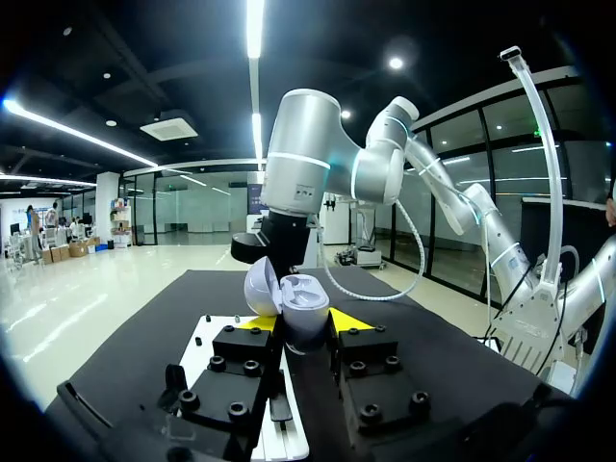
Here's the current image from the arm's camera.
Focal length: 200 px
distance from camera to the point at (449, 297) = 1.73 metres.
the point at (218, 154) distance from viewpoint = 4.53 metres.
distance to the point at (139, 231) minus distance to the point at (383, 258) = 0.85 metres.
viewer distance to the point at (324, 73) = 2.01 metres.
